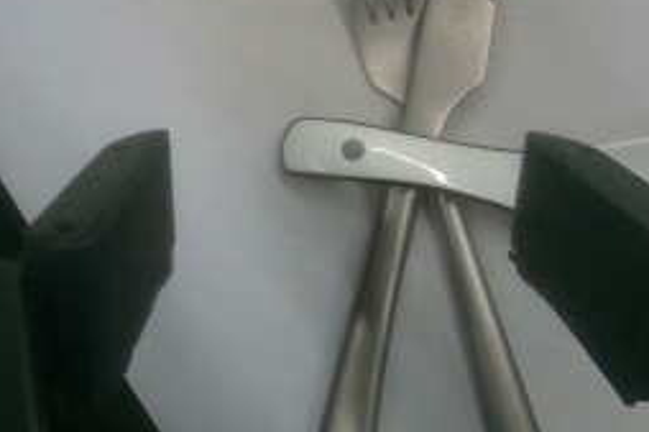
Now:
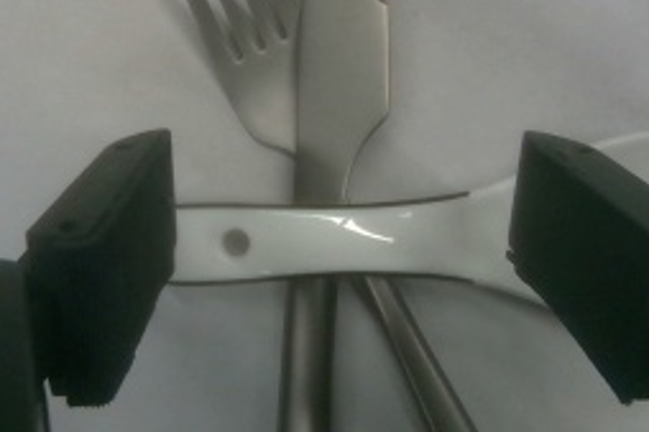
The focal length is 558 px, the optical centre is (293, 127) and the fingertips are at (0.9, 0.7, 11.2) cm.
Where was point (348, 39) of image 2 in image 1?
[462, 24]
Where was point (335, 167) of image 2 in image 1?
[432, 119]
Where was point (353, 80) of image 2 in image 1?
[460, 55]
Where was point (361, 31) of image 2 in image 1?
[472, 20]
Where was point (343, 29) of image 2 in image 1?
[459, 15]
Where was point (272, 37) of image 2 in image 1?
[401, 12]
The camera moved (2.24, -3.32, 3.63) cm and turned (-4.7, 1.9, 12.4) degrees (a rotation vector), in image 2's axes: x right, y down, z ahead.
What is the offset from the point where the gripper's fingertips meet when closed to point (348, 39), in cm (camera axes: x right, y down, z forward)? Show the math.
Match in image 1: (462, 24)
Lens distortion: small
With the camera's turn undone = (462, 24) rotated by (4.7, -1.9, -12.4) degrees = (414, -55)
Parallax in y = -55 - 39 = -94 px
Pixels from centre = -55 - 127 = -182 px
Depth = (focal length × move down - pixels from centre × move ahead) / parallax = (558 × (-3.32) - (-182) × 3.63) / (-94) = (-1852.56 - (-660.66)) / (-94) = -1191.9 / (-94) = 12.7 cm
Right of the camera = (x - centre x) × depth / focal length = (348 - 293) × 12.7 / 558 = 1.3 cm
Down from the camera = (y - centre y) × depth / focal length = (39 - 127) × 12.7 / 558 = -2.0 cm
From the fingertips = (right, down, depth) - fingertips = (1.3, -2.0, 12.7) - (0.9, 0.7, 11.2) = (0.4, -2.7, 1.5) cm
Between the fingers? no
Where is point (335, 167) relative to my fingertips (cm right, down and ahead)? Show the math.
Match in image 1: (432, 119)
Lens distortion: small
With the camera's turn undone = (432, 119) rotated by (4.7, -1.9, -12.4) degrees = (404, 46)
Parallax in y = 46 - 167 = -121 px
Pixels from centre = 46 - 127 = -81 px
Depth = (focal length × move down - pixels from centre × move ahead) / parallax = (558 × (-3.32) - (-81) × 3.63) / (-121) = (-1852.56 - (-294.03)) / (-121) = -1558.53 / (-121) = 12.9 cm
Right of the camera = (x - centre x) × depth / focal length = (335 - 293) × 12.9 / 558 = 1.0 cm
Down from the camera = (y - centre y) × depth / focal length = (167 - 127) × 12.9 / 558 = 0.9 cm
From the fingertips = (right, down, depth) - fingertips = (1.0, 0.9, 12.9) - (0.9, 0.7, 11.2) = (0.1, 0.2, 1.7) cm
Between the fingers? no
